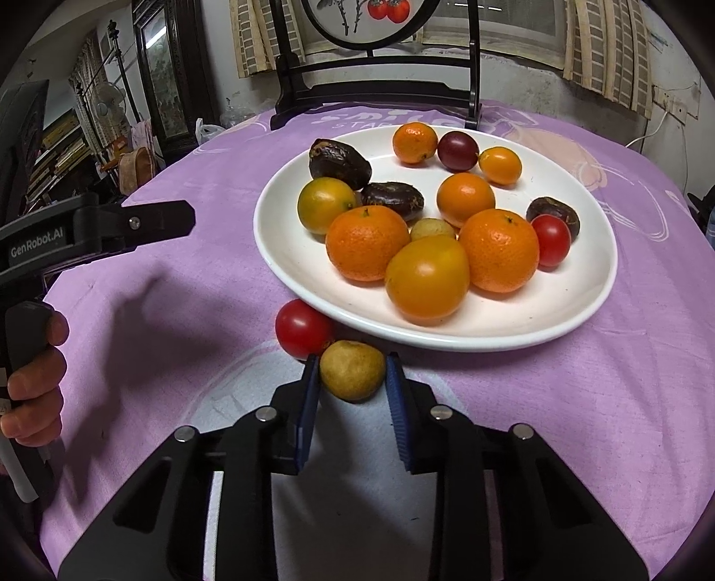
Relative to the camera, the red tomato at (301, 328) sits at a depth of 4.8 inches.
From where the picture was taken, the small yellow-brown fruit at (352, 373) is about 4.2 inches away.
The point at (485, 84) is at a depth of 26.7 inches.
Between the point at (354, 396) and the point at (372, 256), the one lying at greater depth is the point at (372, 256).
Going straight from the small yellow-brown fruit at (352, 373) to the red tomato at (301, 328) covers 1.2 inches.
